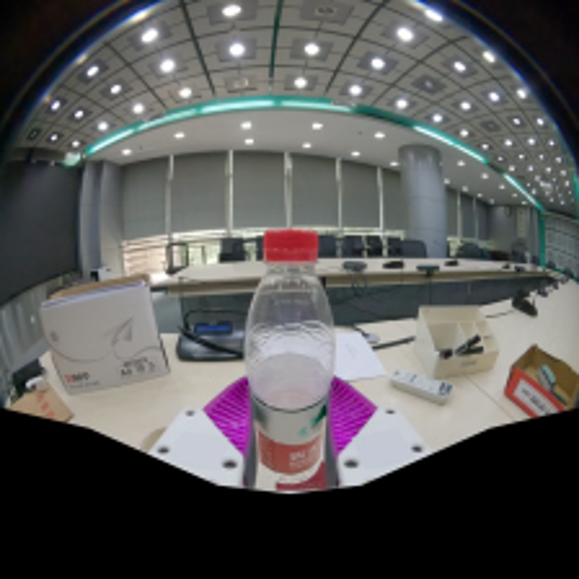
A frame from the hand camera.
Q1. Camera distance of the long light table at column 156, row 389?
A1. approx. 38.7 centimeters

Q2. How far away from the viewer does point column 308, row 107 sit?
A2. approx. 254.6 centimeters

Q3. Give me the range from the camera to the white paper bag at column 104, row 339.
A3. approx. 33.5 centimeters

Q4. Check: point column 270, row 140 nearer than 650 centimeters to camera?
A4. yes

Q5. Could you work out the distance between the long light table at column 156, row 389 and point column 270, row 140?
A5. approx. 471.3 centimeters

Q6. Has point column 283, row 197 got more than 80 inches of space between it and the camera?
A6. yes

